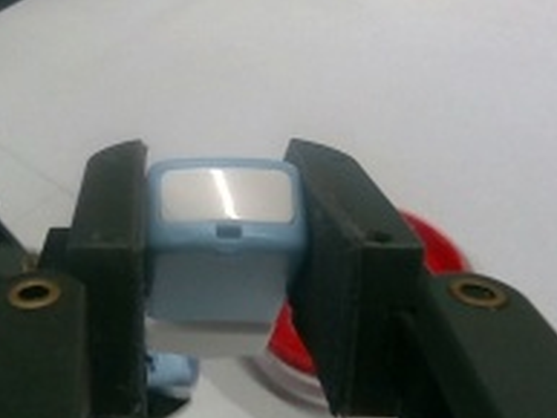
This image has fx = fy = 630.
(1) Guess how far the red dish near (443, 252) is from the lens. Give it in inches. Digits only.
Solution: 9.0
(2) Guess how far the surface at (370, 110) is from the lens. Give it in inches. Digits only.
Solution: 12.6
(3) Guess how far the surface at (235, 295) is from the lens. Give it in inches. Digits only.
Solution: 3.7
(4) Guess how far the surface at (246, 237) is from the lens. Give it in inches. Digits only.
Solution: 3.4
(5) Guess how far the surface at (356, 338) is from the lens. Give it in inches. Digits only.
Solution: 3.1
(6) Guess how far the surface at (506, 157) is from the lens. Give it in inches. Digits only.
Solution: 11.2
